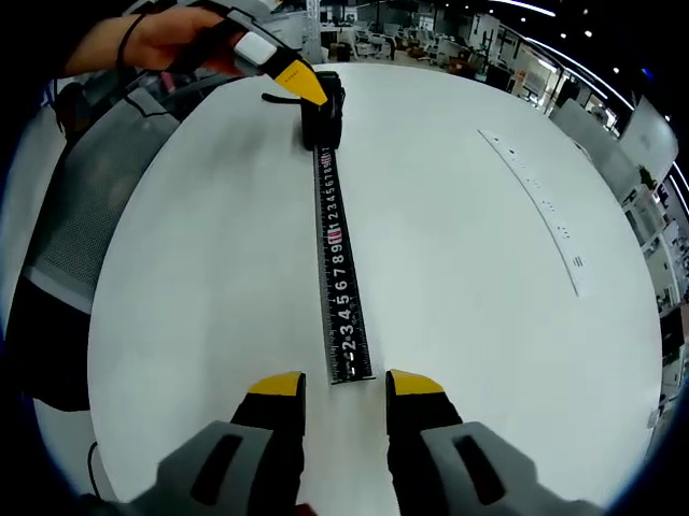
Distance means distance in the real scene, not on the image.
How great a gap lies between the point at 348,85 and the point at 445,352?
481 mm

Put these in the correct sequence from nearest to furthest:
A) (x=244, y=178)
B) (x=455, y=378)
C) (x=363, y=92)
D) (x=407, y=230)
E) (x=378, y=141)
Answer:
(x=455, y=378) < (x=407, y=230) < (x=244, y=178) < (x=378, y=141) < (x=363, y=92)

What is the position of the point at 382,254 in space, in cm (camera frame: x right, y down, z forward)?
(2.6, -0.9, 17.6)

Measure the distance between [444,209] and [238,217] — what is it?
0.19m

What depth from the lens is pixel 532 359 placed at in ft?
0.44

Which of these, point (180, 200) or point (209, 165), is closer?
point (180, 200)

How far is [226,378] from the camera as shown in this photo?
129mm

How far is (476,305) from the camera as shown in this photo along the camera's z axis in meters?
0.16

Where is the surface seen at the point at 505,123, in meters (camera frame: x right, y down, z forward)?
(0.340, -0.311, 0.334)

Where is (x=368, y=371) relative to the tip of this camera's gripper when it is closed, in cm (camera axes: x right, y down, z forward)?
(0.7, -0.1, -0.5)

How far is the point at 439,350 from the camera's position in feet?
0.47

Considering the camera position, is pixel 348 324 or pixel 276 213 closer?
pixel 348 324

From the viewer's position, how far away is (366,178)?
21.4 centimetres

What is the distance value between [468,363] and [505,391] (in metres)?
0.04

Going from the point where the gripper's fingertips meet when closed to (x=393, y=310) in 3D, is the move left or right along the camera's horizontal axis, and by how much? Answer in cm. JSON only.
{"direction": "right", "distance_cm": 2.7}

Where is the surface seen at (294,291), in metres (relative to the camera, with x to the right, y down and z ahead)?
(-0.039, 0.019, 0.161)

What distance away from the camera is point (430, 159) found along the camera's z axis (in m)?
0.23

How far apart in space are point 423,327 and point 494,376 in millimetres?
73

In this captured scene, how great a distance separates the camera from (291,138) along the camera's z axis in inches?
9.91

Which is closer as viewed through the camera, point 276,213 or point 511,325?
point 511,325

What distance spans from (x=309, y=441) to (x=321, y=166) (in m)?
0.23

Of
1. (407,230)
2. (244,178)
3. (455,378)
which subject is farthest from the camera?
(244,178)

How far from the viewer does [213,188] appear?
21.1 cm

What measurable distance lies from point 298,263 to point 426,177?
159mm

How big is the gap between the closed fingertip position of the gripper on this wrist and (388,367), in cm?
2.6

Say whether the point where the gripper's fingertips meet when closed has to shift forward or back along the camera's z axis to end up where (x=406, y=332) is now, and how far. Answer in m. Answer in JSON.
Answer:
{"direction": "forward", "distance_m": 0.023}

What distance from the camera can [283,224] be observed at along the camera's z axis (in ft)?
0.61
